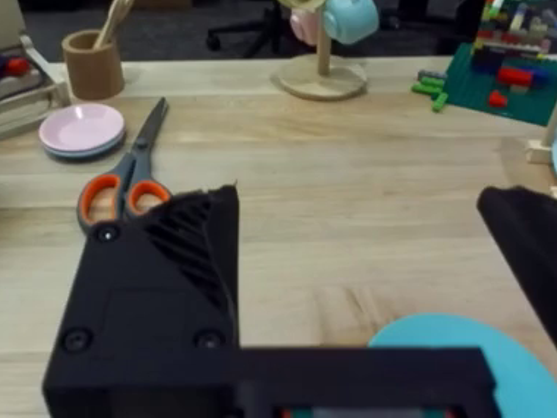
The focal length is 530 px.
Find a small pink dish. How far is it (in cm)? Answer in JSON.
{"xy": [82, 126], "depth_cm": 52.5}
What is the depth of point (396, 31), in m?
2.647
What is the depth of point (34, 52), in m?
0.595
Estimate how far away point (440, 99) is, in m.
0.567
